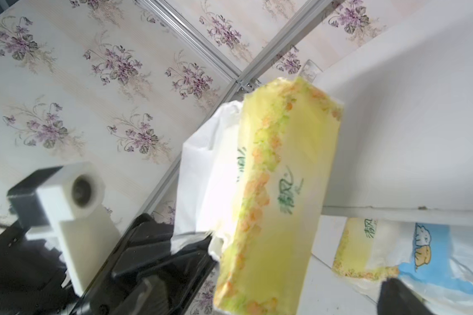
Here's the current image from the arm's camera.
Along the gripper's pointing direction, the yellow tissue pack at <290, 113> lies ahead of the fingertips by 3 in.
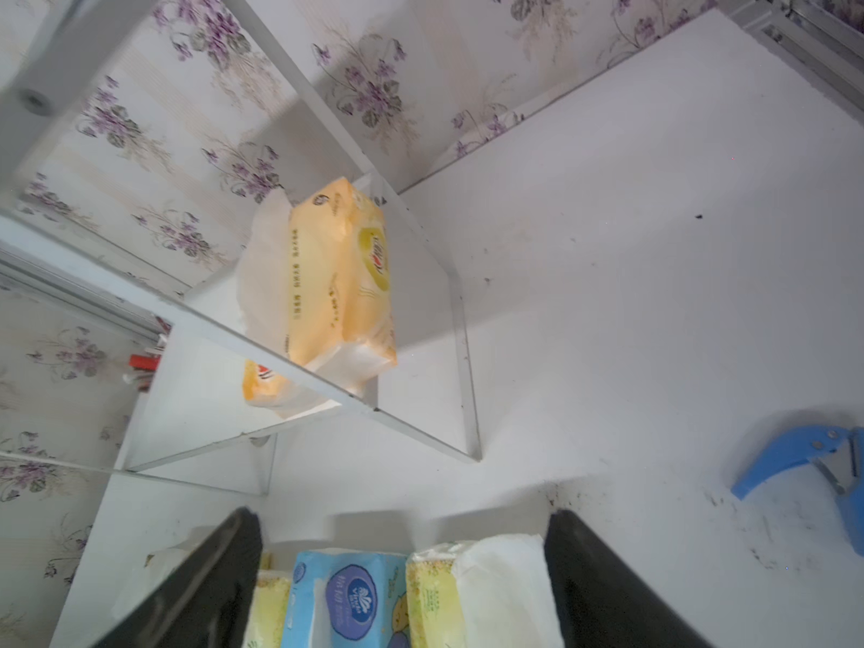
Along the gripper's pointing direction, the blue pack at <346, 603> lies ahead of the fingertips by 4 in.
